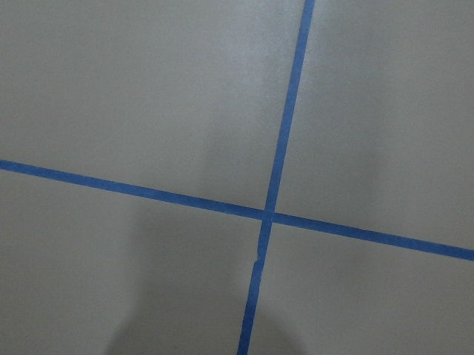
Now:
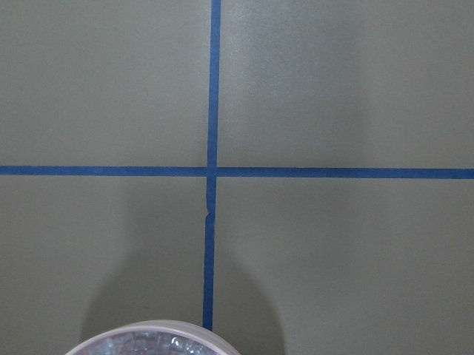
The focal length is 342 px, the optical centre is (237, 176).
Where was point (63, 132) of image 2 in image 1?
[120, 146]
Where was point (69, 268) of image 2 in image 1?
[103, 289]
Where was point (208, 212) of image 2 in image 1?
[257, 258]
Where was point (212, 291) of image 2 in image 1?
[249, 342]
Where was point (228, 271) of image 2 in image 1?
[268, 323]
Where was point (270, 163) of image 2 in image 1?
[331, 218]
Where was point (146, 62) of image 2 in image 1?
[218, 90]
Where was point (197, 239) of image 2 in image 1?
[241, 284]
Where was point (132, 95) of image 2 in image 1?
[199, 122]
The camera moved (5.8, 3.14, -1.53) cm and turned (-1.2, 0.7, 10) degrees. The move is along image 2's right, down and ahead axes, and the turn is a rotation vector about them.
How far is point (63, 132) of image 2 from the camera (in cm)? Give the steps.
Match in image 1: (120, 146)
Lens distortion: small
With the camera's turn undone = (120, 146) rotated by (1.2, -0.7, -10) degrees = (111, 160)
Parallax in x = 111 − 63 = 48 px
Pixels from centre = 111 − 237 = -126 px
Depth = (focal length × move right − pixels from centre × move ahead) ÷ parallax = (342 × 5.8 − (-126) × (-1.53)) ÷ 48 = (1983.6 − 192.78) ÷ 48 = 1790.82 ÷ 48 = 37.3 cm
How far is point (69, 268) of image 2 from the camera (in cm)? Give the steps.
Match in image 1: (103, 289)
Lens distortion: small
With the camera's turn undone = (103, 289) rotated by (1.2, -0.7, -10) degrees = (120, 303)
Parallax in x = 120 − 69 = 51 px
Pixels from centre = 120 − 237 = -117 px
Depth = (focal length × move right − pixels from centre × move ahead) ÷ parallax = (342 × 5.8 − (-117) × (-1.53)) ÷ 51 = (1983.6 − 179.01) ÷ 51 = 1804.59 ÷ 51 = 35.4 cm
